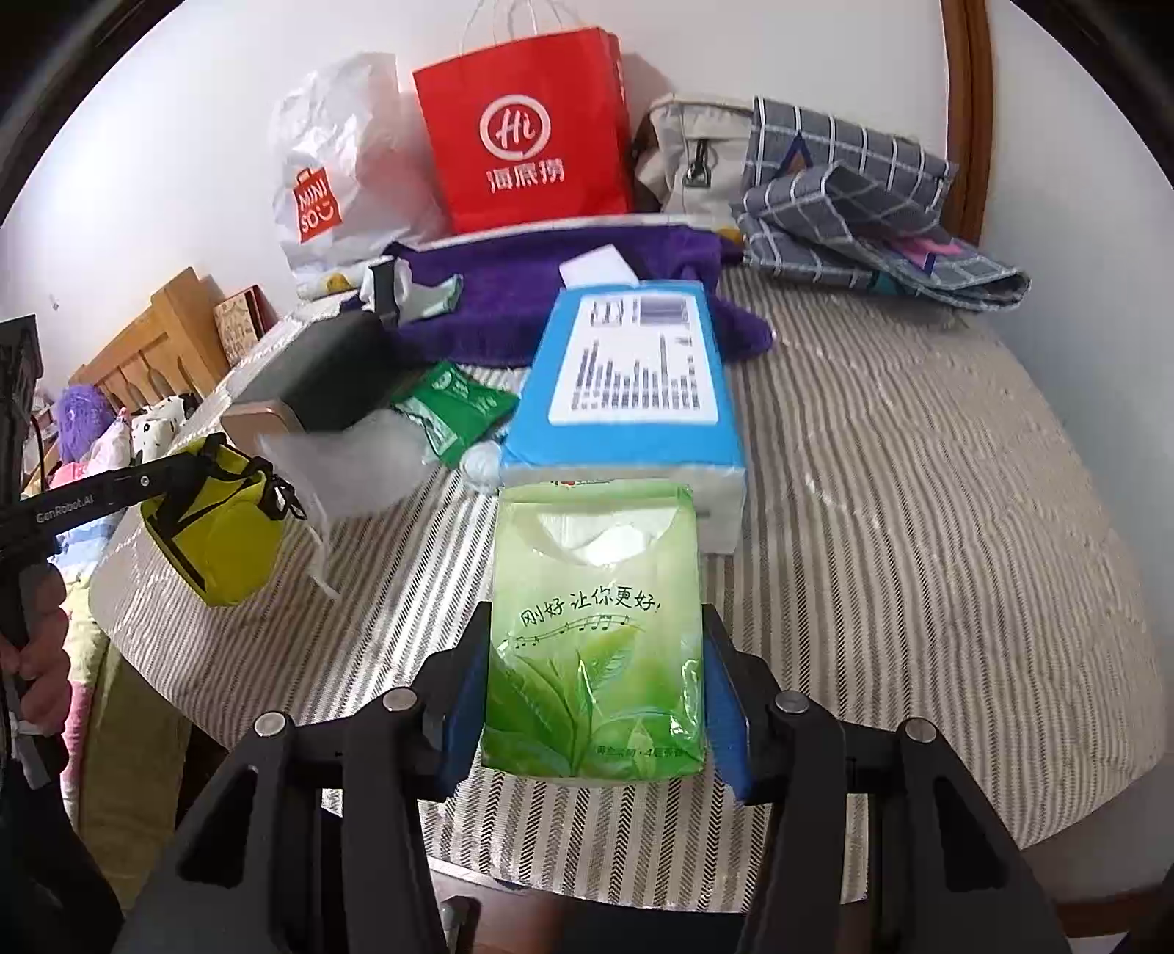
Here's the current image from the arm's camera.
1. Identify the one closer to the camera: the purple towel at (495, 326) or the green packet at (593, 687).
The green packet
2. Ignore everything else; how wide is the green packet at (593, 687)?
Approx. 2 inches
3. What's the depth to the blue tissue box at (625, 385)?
Approx. 7 inches
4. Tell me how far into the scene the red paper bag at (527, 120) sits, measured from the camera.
Approx. 15 inches
